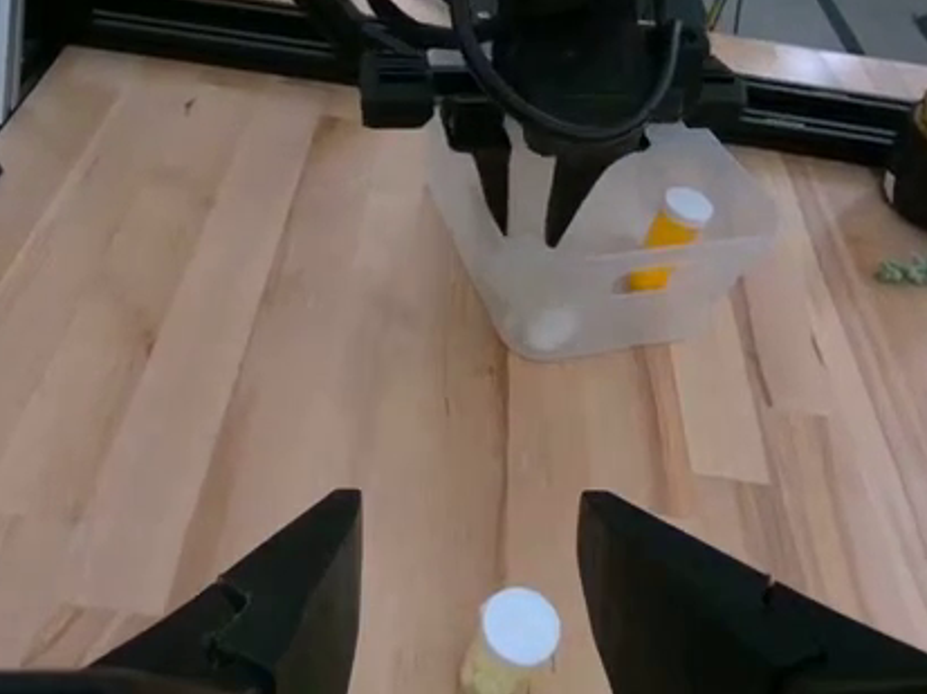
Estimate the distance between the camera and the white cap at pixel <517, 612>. about 24.3 cm
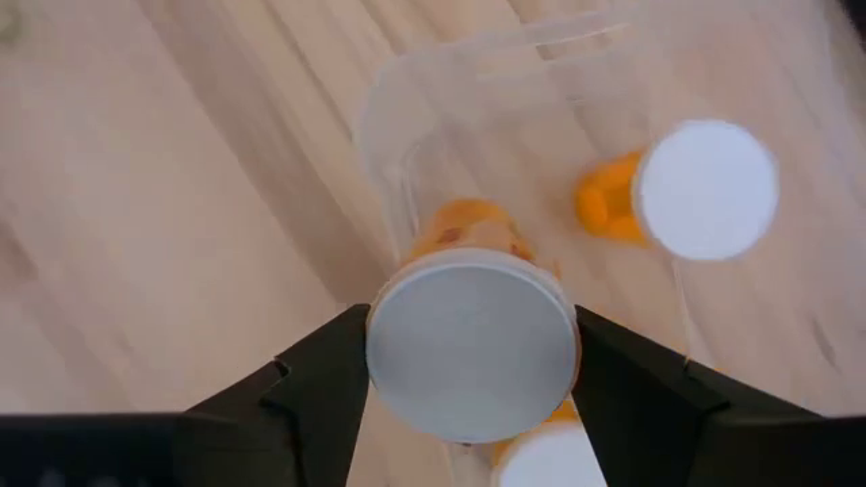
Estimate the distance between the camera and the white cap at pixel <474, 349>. about 8.9 cm
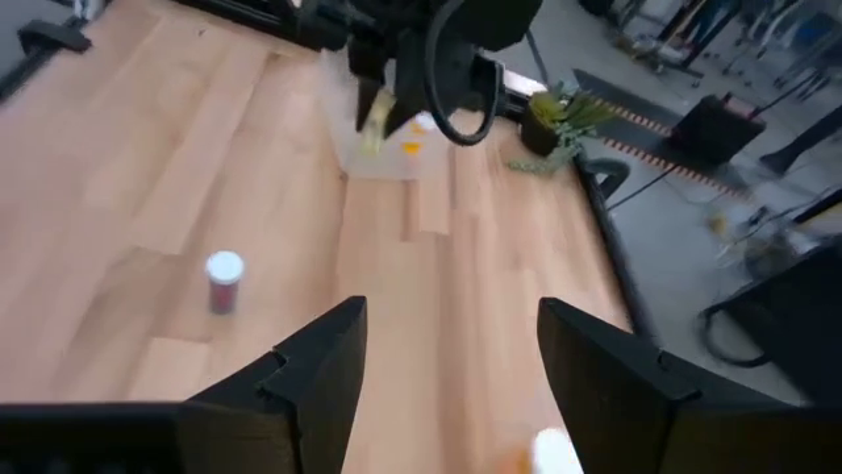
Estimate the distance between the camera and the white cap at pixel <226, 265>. about 32.6 cm
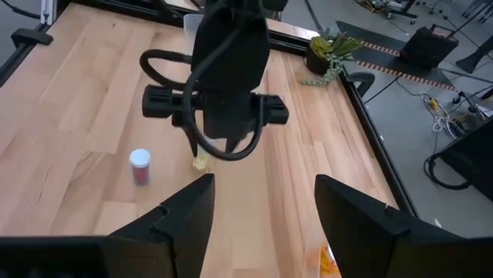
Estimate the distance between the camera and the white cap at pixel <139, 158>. about 32.9 cm
